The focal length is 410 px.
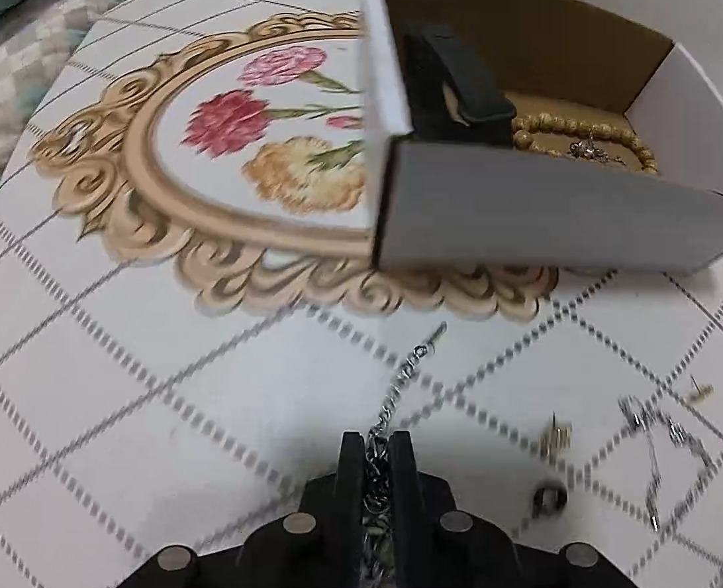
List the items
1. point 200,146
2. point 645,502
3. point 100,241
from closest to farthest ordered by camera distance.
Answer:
point 645,502 → point 100,241 → point 200,146

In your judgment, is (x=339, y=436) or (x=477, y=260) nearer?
(x=339, y=436)

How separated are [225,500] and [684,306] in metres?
0.229

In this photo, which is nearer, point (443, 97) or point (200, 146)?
point (443, 97)

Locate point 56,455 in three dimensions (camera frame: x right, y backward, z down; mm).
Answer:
(-126, -122, 62)

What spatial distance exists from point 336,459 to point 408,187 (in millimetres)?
91

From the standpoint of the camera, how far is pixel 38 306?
145 mm

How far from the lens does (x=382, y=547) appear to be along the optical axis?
113 millimetres

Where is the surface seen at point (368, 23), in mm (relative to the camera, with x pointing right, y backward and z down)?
(2, -120, -95)

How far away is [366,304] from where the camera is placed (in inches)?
6.00

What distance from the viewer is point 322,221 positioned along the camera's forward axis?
0.165 m

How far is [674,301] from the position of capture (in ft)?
0.532

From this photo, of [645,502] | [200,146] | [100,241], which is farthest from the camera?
[200,146]

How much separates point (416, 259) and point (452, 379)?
0.047 m

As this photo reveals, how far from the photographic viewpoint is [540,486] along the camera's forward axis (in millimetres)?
129

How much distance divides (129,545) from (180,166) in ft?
0.544

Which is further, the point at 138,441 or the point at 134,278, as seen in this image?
the point at 134,278

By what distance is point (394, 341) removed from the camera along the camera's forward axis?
0.148 meters

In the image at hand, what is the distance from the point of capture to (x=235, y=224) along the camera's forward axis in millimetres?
163

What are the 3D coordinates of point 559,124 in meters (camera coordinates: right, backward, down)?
(0.105, -0.189, -0.094)

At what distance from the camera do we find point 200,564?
0.058m

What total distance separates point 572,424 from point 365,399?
0.083 meters

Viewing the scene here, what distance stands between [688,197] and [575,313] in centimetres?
7.1
